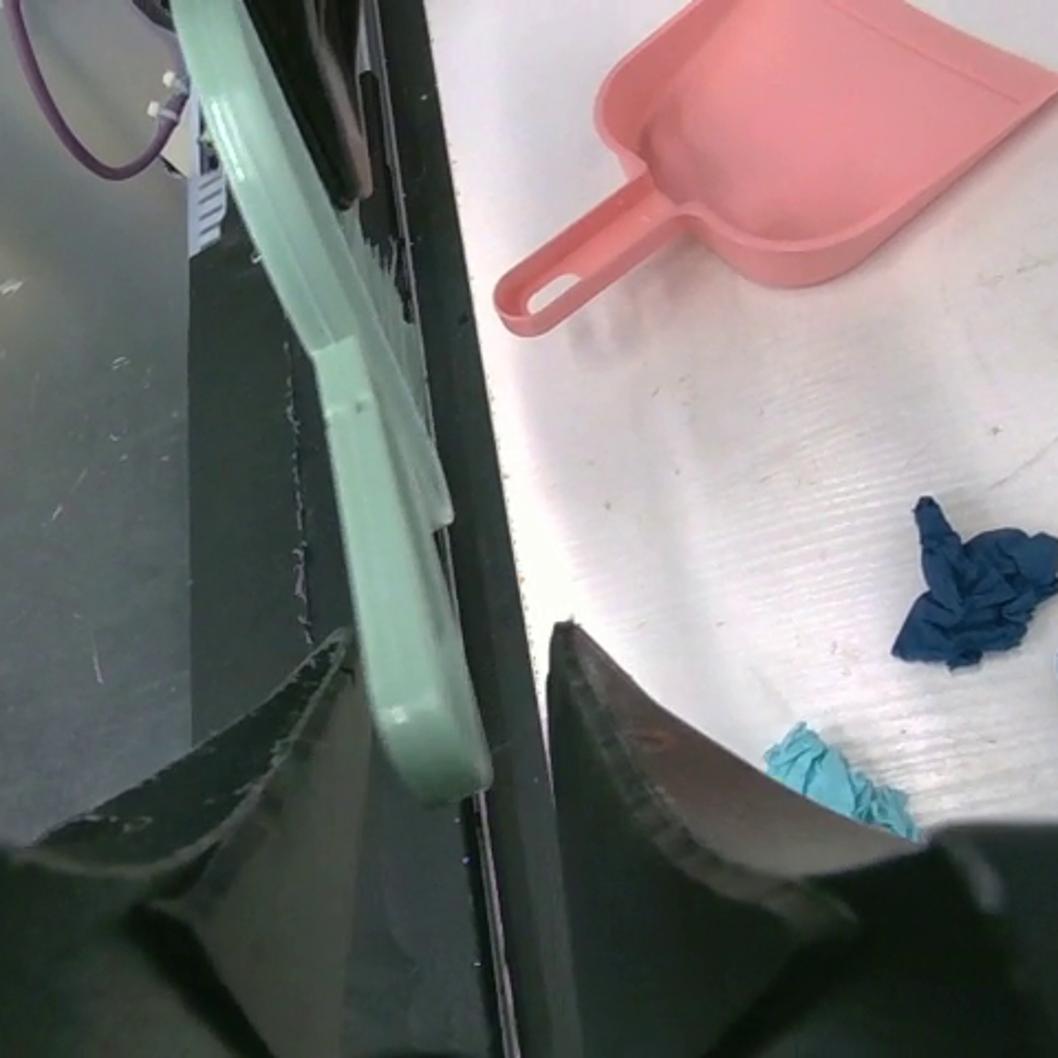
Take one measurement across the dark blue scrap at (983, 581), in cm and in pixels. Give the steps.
Real size ≈ 4.1 cm
Edges: (970, 663), (992, 530)
Apparent size = √((992 - 970)² + (663 - 530)²) = 135 px
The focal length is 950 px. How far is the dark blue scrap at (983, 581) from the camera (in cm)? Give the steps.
Distance from the camera = focal length · real size / apparent size = 950 · 4.1 / 135 = 28.9 cm
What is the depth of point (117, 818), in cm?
7.7
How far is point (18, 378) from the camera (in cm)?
57.6
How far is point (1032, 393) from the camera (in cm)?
30.6
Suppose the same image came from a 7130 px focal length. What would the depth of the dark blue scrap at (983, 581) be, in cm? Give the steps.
Distance from the camera = focal length · real size / apparent size = 7130 · 4.1 / 135 = 216.5 cm
